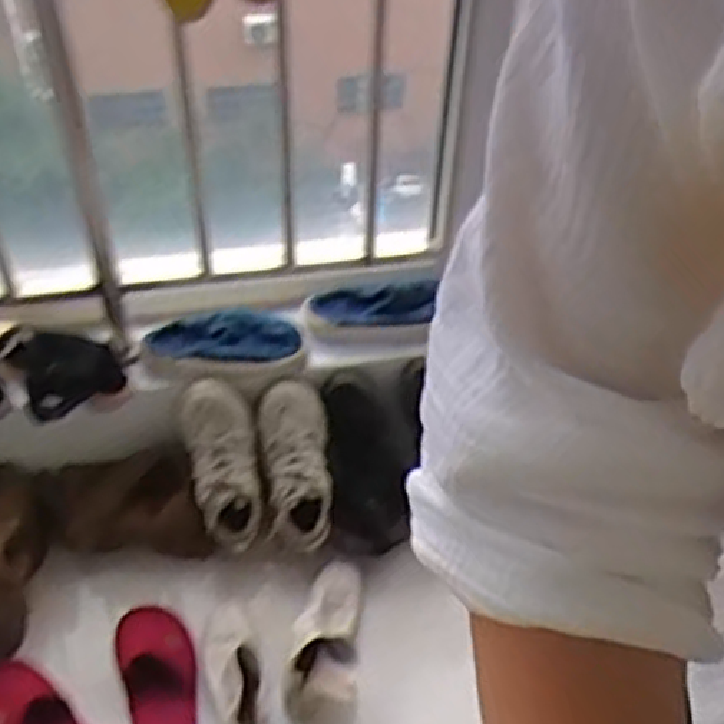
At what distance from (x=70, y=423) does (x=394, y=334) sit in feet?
1.793

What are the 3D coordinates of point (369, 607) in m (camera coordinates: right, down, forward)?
(0.011, 0.387, 1.455)

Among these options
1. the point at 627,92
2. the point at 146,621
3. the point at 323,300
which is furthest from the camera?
the point at 323,300

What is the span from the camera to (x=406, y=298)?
1.625 meters

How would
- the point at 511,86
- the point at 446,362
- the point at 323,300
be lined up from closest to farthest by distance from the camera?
the point at 511,86 → the point at 446,362 → the point at 323,300

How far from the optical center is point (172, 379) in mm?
1539

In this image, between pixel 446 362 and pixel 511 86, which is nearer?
pixel 511 86

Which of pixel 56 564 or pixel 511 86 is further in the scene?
pixel 56 564

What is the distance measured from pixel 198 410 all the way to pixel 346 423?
0.238m

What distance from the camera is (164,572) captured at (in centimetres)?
160.3

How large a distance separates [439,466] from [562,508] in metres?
0.047

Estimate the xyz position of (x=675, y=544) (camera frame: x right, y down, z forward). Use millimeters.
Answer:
(102, 59, 299)

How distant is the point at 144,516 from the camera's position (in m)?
1.545

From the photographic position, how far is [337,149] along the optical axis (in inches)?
54.58

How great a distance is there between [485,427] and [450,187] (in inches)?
50.83

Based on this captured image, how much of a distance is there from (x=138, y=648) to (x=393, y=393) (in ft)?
1.861

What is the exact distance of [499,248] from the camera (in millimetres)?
301

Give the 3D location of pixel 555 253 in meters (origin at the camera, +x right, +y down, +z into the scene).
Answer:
(0.060, -0.034, 0.290)

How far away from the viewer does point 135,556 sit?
1577 millimetres

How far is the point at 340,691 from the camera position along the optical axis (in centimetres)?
131.4

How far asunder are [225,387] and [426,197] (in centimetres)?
46.6

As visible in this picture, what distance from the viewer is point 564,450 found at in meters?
0.294

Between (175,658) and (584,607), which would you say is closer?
(584,607)
